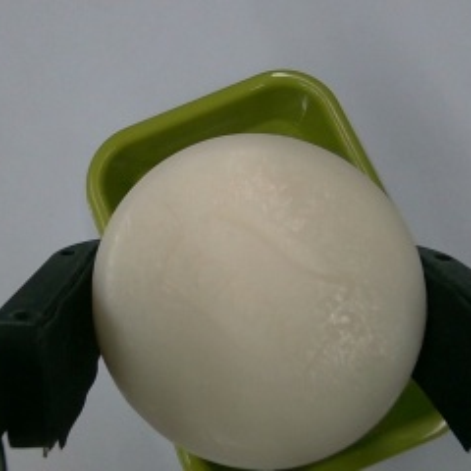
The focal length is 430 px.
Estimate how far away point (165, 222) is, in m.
0.07
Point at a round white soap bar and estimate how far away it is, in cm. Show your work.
Location: (260, 289)
Edge pixels: (140, 181), (377, 418)
Apparent size = √((377 - 140)² + (418 - 181)²) = 335 px
Real size ≈ 5.8 cm
Distance from the camera = focal length × real size / apparent size = 430 × 5.8 / 335 = 7.4 cm
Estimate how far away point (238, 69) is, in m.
0.19
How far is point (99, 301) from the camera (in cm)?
7.6
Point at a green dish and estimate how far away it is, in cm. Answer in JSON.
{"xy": [283, 103], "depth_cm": 15.6}
